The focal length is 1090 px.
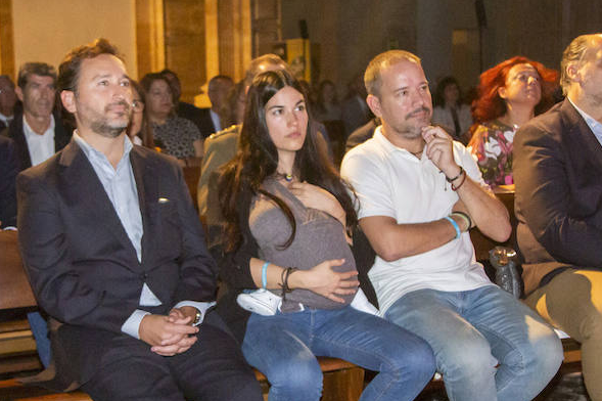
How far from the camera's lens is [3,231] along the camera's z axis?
12.5ft

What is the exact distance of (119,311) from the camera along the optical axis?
10.0ft

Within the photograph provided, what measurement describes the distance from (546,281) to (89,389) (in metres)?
1.68

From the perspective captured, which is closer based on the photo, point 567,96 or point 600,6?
point 567,96

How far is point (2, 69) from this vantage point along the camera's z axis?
1882cm

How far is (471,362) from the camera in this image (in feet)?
10.5

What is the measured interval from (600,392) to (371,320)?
2.59 feet

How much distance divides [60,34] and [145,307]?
53.8 feet

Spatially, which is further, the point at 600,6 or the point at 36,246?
the point at 600,6

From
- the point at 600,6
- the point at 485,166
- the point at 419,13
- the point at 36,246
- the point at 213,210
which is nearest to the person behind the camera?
the point at 36,246

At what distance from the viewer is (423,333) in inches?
130

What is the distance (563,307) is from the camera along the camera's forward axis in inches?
143

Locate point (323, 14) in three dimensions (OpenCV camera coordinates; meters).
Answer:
(0.26, -2.22, 13.22)

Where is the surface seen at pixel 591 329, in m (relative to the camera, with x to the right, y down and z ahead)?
(0.91, 0.41, 3.49)

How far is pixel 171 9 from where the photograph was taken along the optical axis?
18.8 m

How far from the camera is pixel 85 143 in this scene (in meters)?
3.23

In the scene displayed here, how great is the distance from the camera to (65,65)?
3222 mm

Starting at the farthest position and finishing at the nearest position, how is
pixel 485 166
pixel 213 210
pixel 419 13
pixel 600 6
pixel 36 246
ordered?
pixel 419 13, pixel 600 6, pixel 485 166, pixel 213 210, pixel 36 246

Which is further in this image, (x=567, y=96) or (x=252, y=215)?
(x=567, y=96)

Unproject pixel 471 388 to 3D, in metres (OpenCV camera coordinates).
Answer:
(0.50, 0.55, 3.22)

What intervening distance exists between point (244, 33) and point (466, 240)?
12.4 m

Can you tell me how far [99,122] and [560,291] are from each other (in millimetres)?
1622

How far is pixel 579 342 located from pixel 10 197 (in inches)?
99.1
